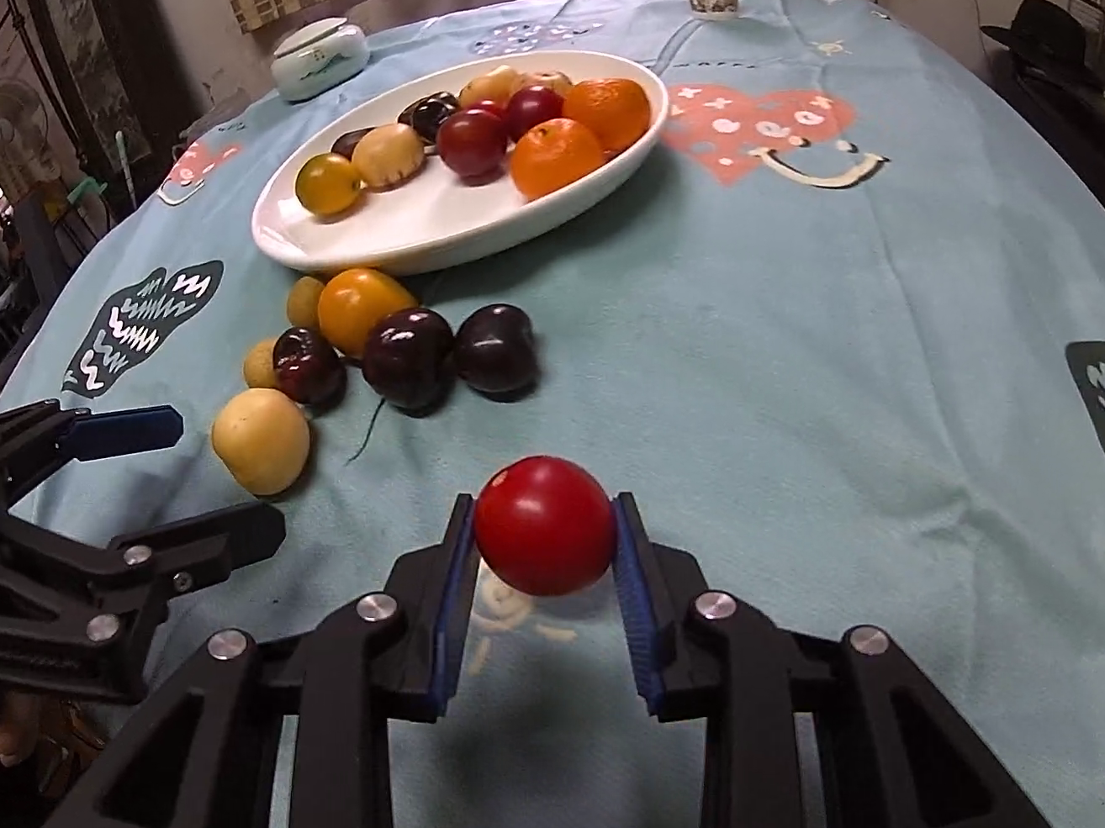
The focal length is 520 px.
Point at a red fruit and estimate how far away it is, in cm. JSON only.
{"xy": [545, 525], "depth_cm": 10.2}
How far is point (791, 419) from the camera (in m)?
0.150
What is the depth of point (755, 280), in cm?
19.2
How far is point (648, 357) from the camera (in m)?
0.179
